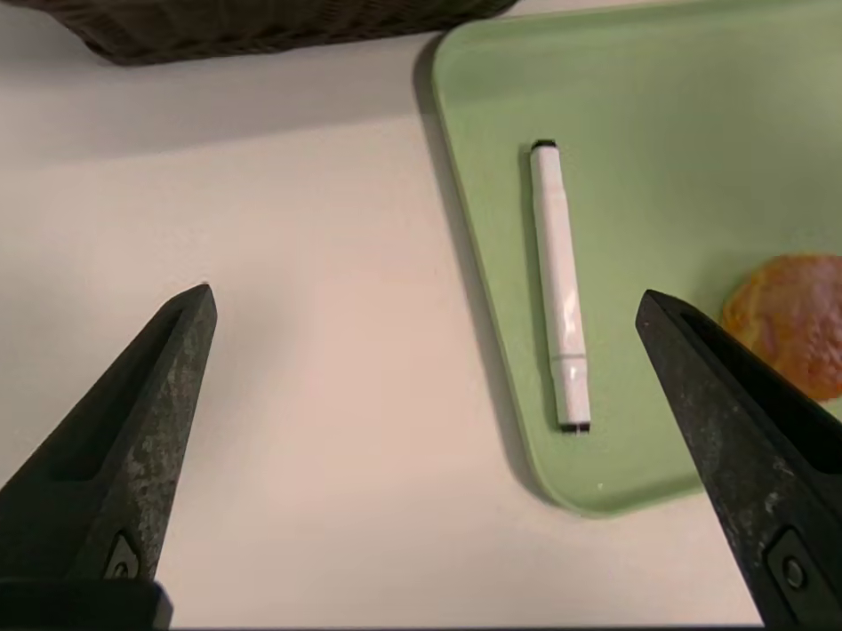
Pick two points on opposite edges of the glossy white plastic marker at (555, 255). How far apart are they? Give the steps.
Real size ≈ 15.2 cm
Endpoints: (542, 140), (577, 433)
Size in pixels = √((577 - 542)² + (433 - 140)²) = 295 px
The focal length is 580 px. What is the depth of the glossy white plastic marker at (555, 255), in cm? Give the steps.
Distance from the camera = focal length · real size / size in pixels = 580 · 15.2 / 295 = 29.9 cm
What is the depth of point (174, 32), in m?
0.27
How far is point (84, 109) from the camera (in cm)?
29.2
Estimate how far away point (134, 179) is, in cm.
28.8
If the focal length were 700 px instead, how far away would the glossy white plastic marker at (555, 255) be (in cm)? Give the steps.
Distance from the camera = focal length · real size / size in pixels = 700 · 15.2 / 295 = 36.1 cm
